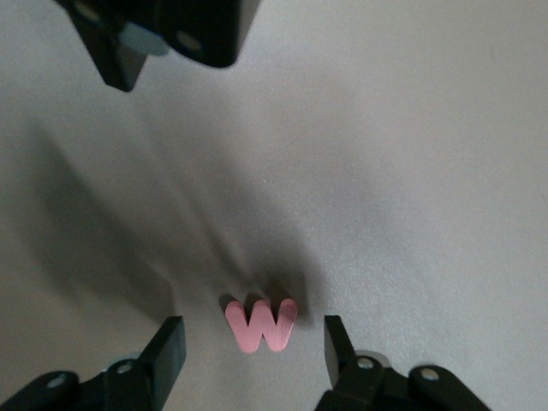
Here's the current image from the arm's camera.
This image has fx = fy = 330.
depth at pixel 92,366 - 16.9 cm
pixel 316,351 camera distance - 17.5 cm
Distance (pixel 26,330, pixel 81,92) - 12.5 cm
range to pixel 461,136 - 17.6 cm
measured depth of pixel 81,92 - 16.7 cm
